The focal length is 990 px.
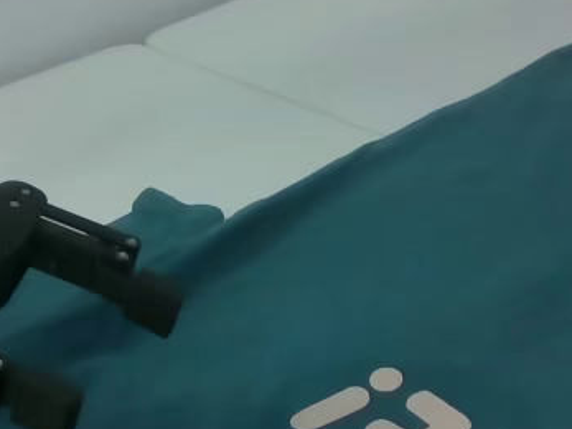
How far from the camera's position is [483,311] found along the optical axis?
0.463m

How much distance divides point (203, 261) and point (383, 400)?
15.1 cm

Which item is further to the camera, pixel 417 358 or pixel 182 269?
pixel 182 269

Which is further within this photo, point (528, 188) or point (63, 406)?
point (528, 188)

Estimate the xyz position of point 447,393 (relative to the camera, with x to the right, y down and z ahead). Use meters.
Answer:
(0.066, 0.074, 0.417)

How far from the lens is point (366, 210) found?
561 mm

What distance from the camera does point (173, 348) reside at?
47.0cm

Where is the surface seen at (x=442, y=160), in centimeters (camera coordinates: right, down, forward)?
(9.2, -3.2, 60.2)

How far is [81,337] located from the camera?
1.594 ft

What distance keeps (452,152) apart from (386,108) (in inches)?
3.69

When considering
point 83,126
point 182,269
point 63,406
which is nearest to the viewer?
point 63,406

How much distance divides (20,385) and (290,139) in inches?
14.70

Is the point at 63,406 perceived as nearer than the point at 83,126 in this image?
Yes

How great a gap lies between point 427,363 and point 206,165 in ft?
0.870

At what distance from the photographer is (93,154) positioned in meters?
0.702

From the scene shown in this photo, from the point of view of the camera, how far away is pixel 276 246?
540mm

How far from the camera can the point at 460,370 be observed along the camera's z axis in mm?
428

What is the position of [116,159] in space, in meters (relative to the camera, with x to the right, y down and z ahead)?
(-0.118, -0.039, 0.686)

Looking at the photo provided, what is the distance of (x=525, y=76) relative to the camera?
27.34 inches

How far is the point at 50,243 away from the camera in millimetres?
383

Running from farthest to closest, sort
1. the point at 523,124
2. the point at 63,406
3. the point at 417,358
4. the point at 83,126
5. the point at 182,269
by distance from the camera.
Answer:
the point at 83,126, the point at 523,124, the point at 182,269, the point at 417,358, the point at 63,406

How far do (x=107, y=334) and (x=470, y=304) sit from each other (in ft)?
0.572

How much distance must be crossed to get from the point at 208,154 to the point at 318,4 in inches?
11.78
